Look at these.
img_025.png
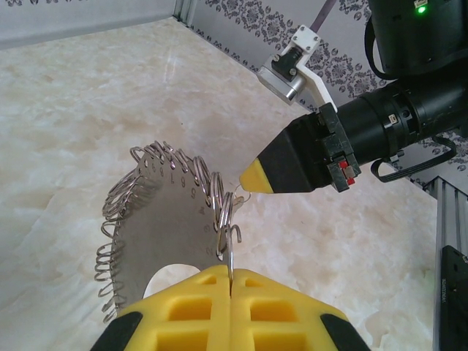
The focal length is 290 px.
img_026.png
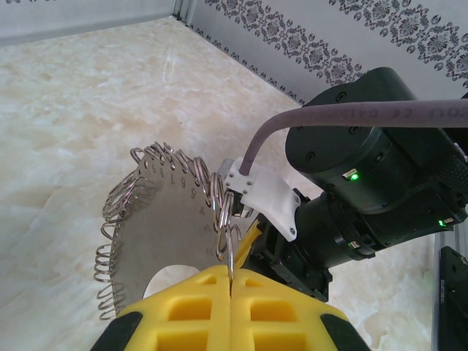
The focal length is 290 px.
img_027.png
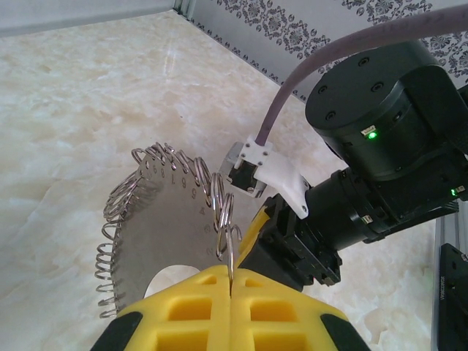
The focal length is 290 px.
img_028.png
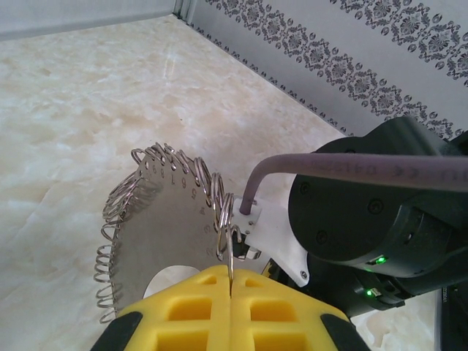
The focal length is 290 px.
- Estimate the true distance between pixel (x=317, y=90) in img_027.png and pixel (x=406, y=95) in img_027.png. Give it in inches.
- approximately 2.1 inches
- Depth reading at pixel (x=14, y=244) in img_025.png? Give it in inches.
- approximately 10.4 inches
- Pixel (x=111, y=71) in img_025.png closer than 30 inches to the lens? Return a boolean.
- true
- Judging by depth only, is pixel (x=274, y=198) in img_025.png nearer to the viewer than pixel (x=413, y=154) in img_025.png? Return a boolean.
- true
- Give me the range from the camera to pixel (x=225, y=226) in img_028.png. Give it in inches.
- approximately 4.0 inches
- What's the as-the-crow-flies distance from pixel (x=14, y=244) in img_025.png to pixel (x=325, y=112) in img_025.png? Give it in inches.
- approximately 11.7 inches
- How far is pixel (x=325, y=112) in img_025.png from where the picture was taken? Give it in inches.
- approximately 8.6 inches
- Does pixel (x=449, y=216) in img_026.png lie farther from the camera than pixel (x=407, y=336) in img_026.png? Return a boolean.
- false
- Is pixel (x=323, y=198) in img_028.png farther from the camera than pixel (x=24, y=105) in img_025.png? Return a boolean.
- false
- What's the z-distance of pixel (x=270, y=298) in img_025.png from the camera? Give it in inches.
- approximately 2.8 inches
